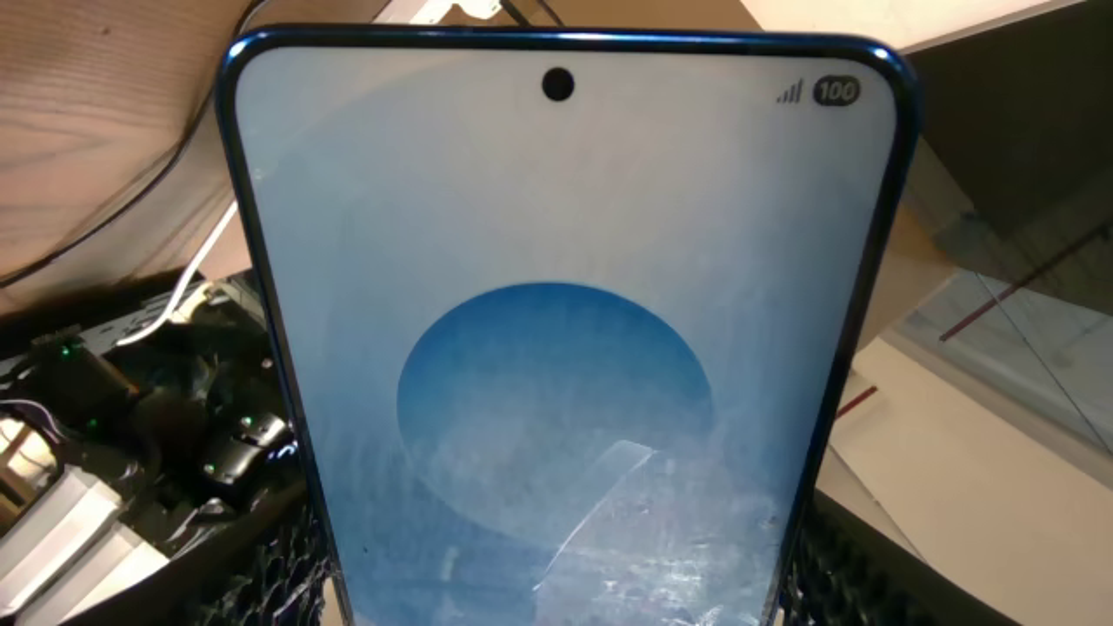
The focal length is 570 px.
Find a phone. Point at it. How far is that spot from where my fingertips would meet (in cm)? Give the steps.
Where the fingertips would meet: pixel (555, 513), depth ~ 9.5 cm
Phone: pixel (566, 211), depth ~ 6.7 cm
Ahead = object depth - fingertip depth = 6.7 - 9.5 = -2.8 cm
Right of the fingertips ~ 0.2 cm
Down from the fingertips ~ -4.6 cm
Distance = sqrt(ahead**2 + right**2 + down**2) = sqrt((-2.8)**2 + 0.2**2 + (-4.6)**2) = 5.4 cm
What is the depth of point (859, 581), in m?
0.070
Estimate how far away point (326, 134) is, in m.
0.064
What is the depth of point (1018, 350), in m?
2.141
